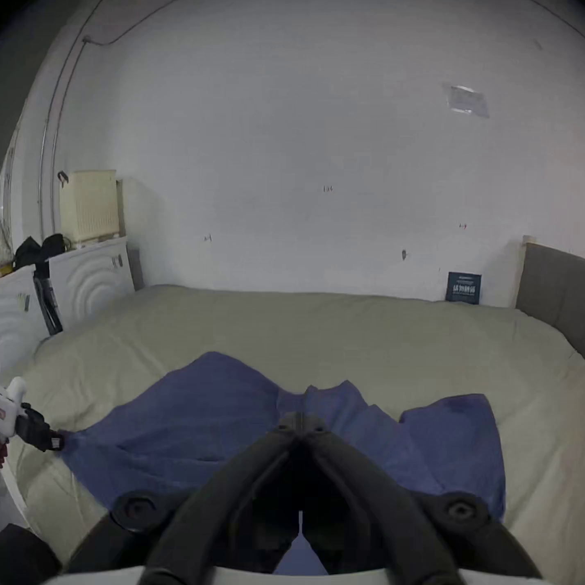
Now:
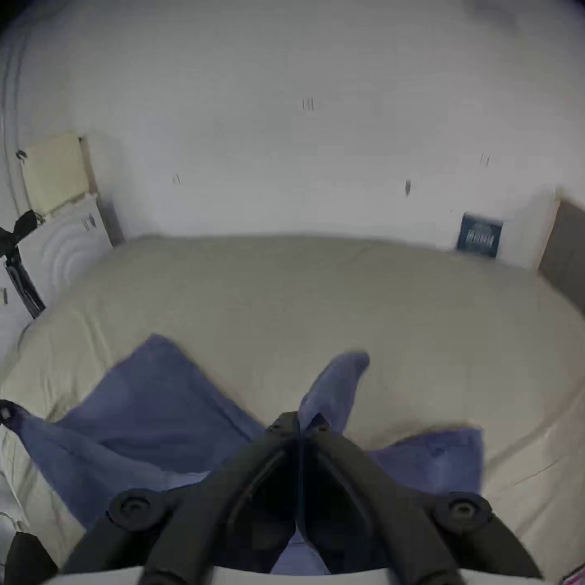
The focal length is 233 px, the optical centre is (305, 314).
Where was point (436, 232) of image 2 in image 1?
[426, 290]
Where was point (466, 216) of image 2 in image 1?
[451, 274]
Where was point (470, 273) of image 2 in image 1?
[458, 315]
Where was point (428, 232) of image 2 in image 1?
[421, 288]
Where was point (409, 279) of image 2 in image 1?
[410, 321]
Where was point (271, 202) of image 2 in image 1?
[291, 265]
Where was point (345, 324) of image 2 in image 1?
[368, 349]
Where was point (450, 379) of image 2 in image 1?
[453, 377]
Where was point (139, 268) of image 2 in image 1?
[171, 308]
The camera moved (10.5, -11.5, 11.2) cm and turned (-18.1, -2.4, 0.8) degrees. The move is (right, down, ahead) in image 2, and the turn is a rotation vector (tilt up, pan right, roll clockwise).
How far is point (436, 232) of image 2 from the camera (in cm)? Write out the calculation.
Match in image 1: (426, 290)
Lens distortion: too large to triangulate
Depth ≈ 74.2 cm
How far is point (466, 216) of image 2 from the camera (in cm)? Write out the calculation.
Match in image 1: (451, 274)
Lens distortion: too large to triangulate
Depth ≈ 66.2 cm
